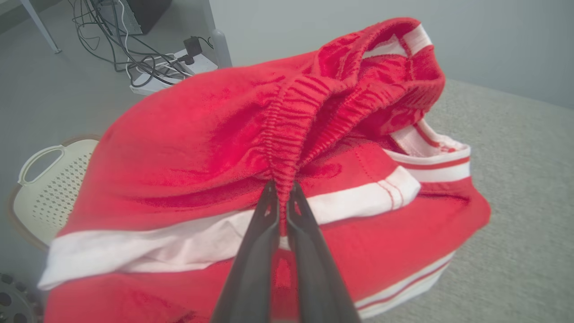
the depth at the point at (410,309)? In mm, please. Approximately 127 millimeters.
How far into the scene is the point at (508,247), counting from the camera? In mm, please. Approximately 142 millimeters.
What is the depth value of the point at (479,107)? In mm, please. Approximately 225 millimeters.
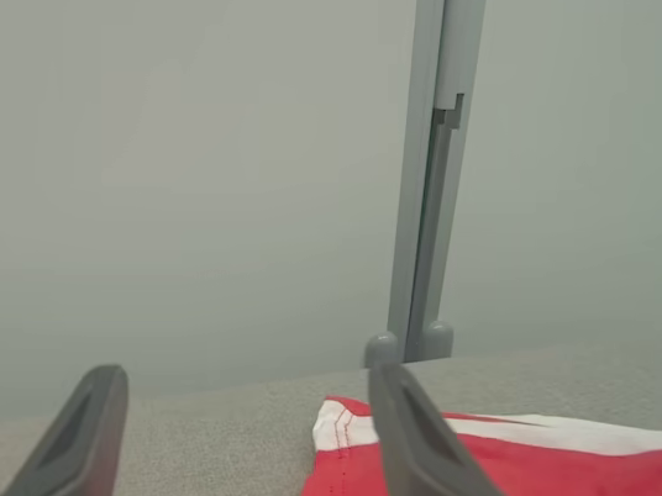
the depth at the point at (440,22)? In mm, please. Approximately 654 millimeters.
How far into the scene is the point at (117,90), counting from the camera? In mm, please. Approximately 553 millimeters.
What is the depth value of the grey metal post at (437,115)? In mm, please. Approximately 694 millimeters.
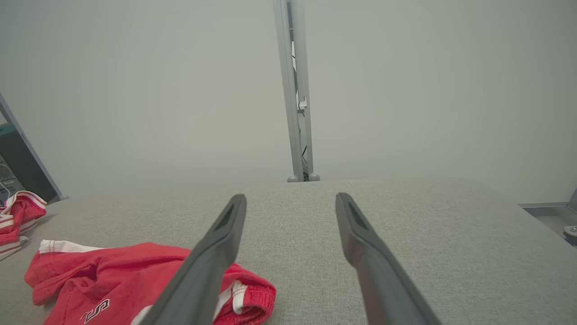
the depth at the garment at (112,275)? In mm, please. Approximately 243 millimeters.
How far into the scene is the point at (335,79), counting from the camera? In mm, please. Approximately 656 millimeters.
What is the depth value of the point at (63,36)? In mm, please. Approximately 636 millimeters.
